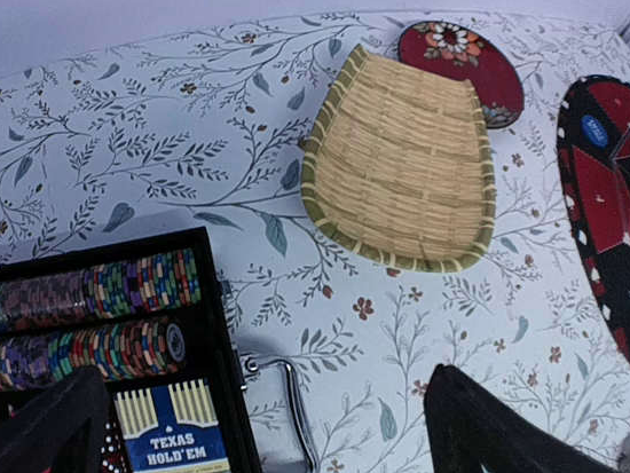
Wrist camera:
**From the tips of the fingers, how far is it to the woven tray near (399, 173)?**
271 mm.

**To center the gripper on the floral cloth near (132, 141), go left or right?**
Left.

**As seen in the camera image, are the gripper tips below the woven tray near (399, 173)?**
Yes.

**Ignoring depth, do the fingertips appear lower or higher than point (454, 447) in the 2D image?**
Higher.

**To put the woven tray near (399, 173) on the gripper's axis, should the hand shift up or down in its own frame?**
Down.

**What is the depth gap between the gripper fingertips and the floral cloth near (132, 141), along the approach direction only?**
264 mm.

